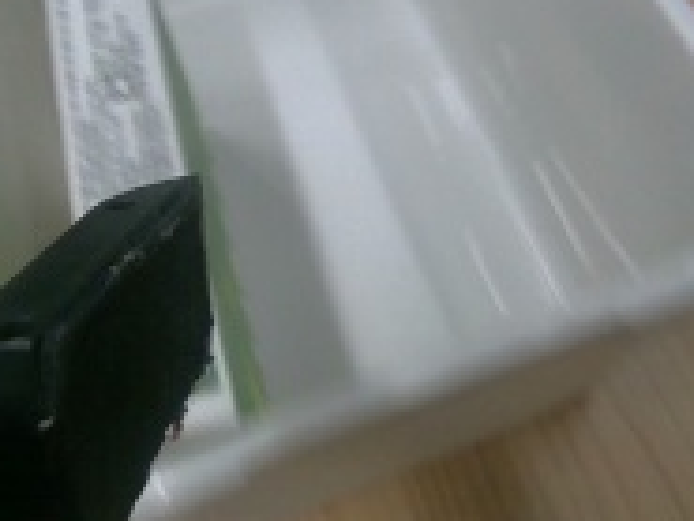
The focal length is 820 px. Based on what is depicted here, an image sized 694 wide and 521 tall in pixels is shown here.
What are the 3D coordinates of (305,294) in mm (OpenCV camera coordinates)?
(-13, 11, 291)

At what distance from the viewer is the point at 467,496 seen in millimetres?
261

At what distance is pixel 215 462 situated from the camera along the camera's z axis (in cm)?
17.2

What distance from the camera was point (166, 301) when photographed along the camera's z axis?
0.290 ft

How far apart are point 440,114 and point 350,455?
0.528 feet

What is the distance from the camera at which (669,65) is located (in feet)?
0.624

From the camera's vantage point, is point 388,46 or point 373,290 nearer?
point 373,290

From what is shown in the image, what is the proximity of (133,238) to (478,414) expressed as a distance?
0.159 metres

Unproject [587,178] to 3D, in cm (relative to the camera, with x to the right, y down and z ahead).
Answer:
(7.7, -2.6, 25.2)

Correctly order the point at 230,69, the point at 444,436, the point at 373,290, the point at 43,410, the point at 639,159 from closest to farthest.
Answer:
the point at 43,410, the point at 639,159, the point at 444,436, the point at 373,290, the point at 230,69

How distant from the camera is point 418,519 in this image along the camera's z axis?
259 mm

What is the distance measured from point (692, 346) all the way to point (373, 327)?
0.368 ft

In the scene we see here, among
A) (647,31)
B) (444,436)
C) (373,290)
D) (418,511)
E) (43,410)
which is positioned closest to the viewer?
(43,410)

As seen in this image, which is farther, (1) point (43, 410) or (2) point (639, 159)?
(2) point (639, 159)

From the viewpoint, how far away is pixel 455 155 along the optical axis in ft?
1.029

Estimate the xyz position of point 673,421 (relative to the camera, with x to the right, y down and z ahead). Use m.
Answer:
(0.110, 0.054, 0.267)

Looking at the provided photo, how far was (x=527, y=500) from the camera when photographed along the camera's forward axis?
0.852ft

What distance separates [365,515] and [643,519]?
0.087 meters

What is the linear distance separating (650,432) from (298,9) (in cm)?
22.1

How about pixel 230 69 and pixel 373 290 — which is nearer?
pixel 373 290

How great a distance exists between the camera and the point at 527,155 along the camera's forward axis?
290mm

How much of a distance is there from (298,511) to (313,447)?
0.265 ft

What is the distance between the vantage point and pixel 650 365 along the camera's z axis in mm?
276
